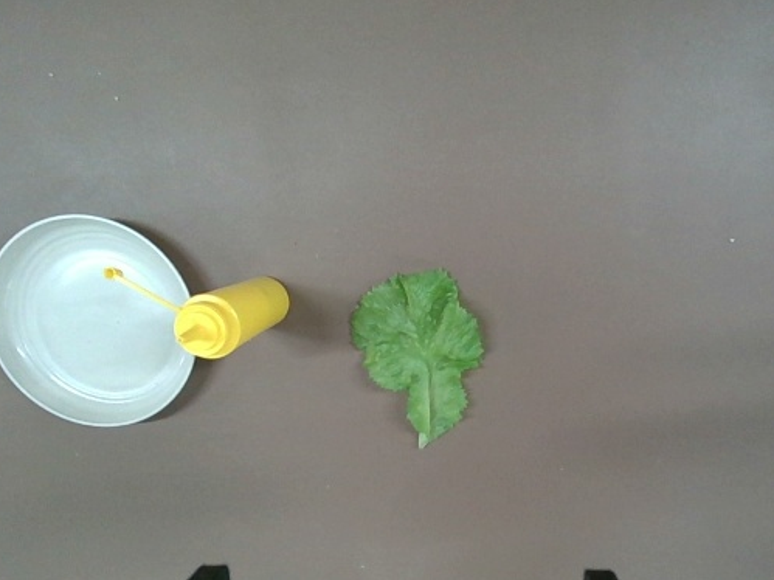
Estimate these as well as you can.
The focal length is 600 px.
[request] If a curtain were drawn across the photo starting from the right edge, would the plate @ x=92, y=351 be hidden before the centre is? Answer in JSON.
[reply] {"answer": "no"}
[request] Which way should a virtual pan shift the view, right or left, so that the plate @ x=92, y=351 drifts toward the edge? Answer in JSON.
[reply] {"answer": "right"}
